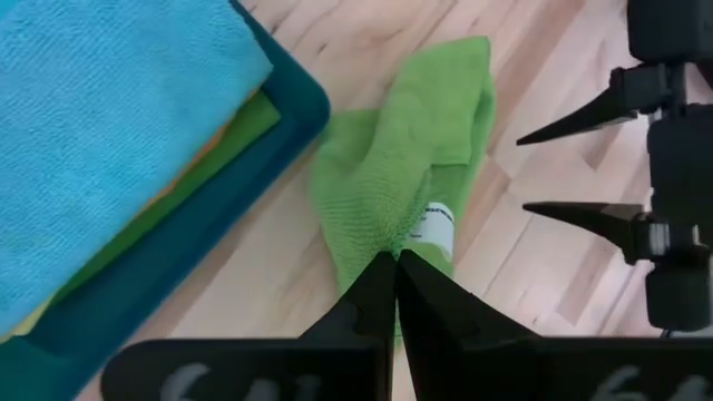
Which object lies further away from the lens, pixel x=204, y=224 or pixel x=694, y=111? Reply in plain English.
Of pixel x=204, y=224 and pixel x=694, y=111, the one with the larger depth is pixel x=204, y=224.
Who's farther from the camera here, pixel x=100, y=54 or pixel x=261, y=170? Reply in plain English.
Of pixel x=100, y=54 and pixel x=261, y=170, the camera is farther from pixel x=261, y=170.
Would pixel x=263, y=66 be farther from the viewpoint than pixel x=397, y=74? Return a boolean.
False
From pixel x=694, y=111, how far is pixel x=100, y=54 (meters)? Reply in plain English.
The actual distance between pixel x=694, y=111 and pixel x=100, y=54 is close to 0.296 meters.
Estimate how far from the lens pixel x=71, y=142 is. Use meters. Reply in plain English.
The z-distance from the camera to pixel x=71, y=142 is 0.161 meters.
